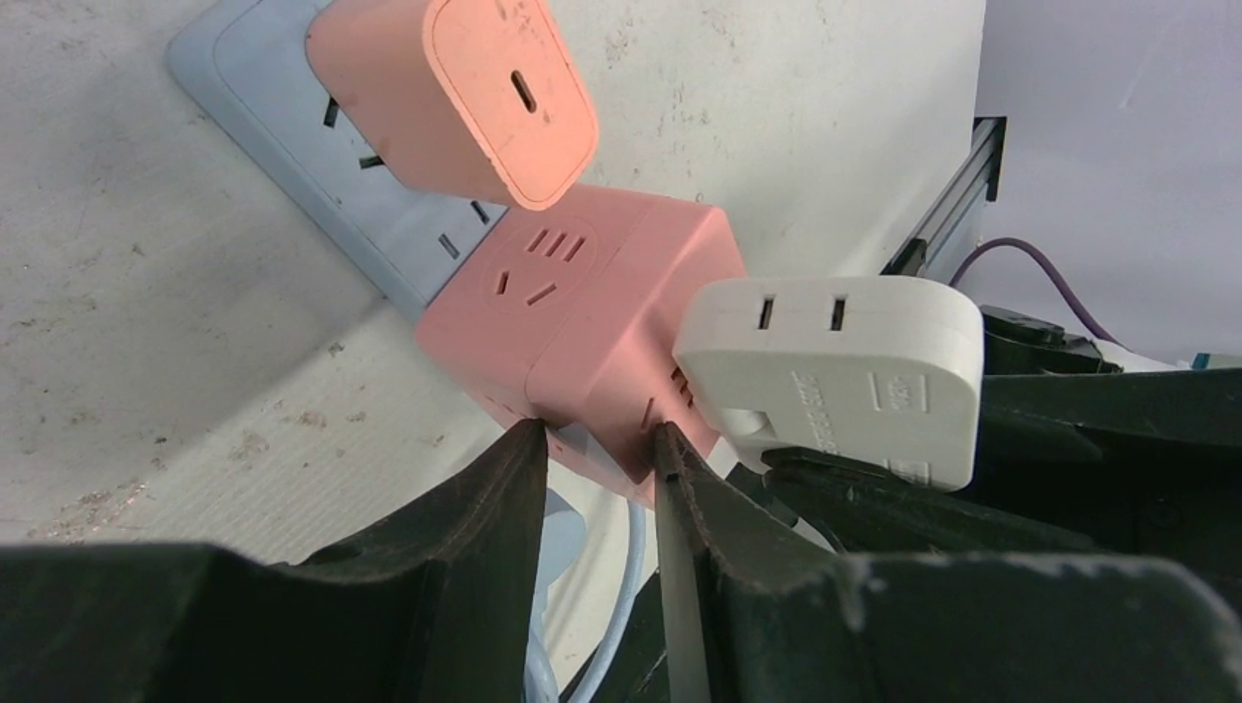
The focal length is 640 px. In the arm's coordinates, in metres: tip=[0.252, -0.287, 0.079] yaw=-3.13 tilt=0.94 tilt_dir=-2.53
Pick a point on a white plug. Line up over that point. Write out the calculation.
White plug: at (828, 374)
Going straight down, the gripper lands at: (420, 348)
Gap right in the picture ≈ 0.010 m
Gap up in the picture ≈ 0.027 m (measured in the arm's xy plane; from this camera angle, the point appears below the landing spot)
Picture right, in the arm's axes = (cos(yaw), sin(yaw)) = (cos(-3.13), sin(-3.13)) = (-1.000, -0.012)
Picture up, in the arm's axes = (-sin(yaw), cos(yaw)) = (0.012, -1.000)
Move = gap right × picture right + gap up × picture up = 0.010 × (-1.000, -0.012) + 0.027 × (0.012, -1.000) = (-0.010, -0.027) m
Goal = tip + move = (0.252, -0.287) + (-0.010, -0.027) = (0.242, -0.314) m
Distance to move = √((-0.010)² + (-0.027)²) = 0.029 m
Lined up before moving (within 0.02 m)? 0.029 ≥ 0.02, so no
